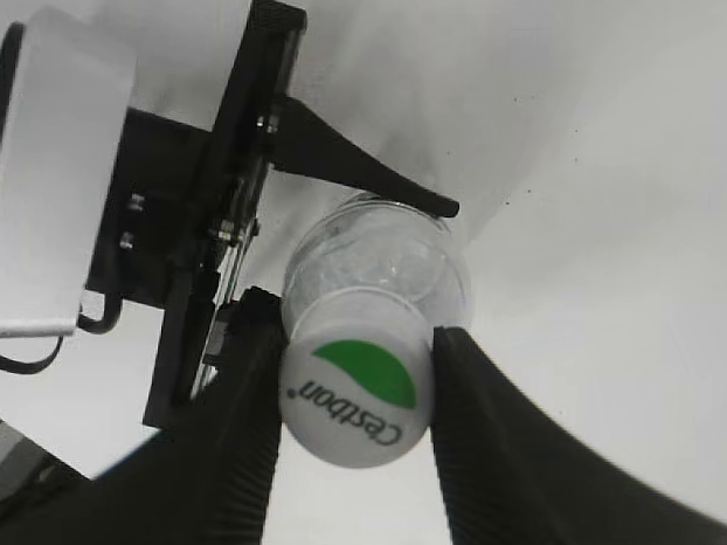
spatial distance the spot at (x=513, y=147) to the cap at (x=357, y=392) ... 190mm
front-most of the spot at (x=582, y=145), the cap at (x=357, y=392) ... the cap at (x=357, y=392)
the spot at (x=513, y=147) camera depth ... 267mm
